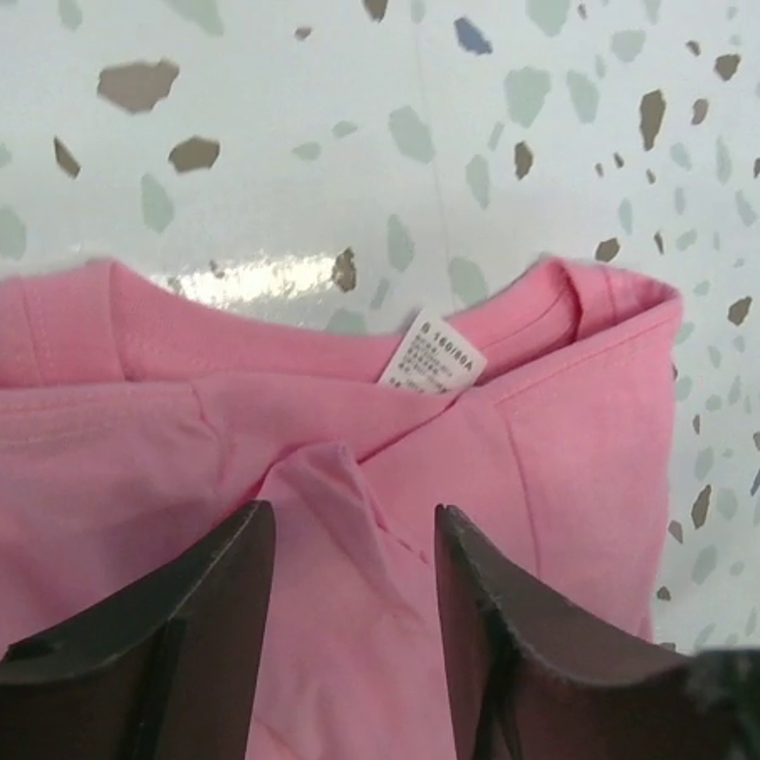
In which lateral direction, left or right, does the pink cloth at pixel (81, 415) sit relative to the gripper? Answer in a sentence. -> In this image, the pink cloth at pixel (81, 415) sits on the gripper's left.
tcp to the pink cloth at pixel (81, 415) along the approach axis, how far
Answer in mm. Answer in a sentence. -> Along the tool axis, the pink cloth at pixel (81, 415) sits beyond the tool tip by 18 millimetres.
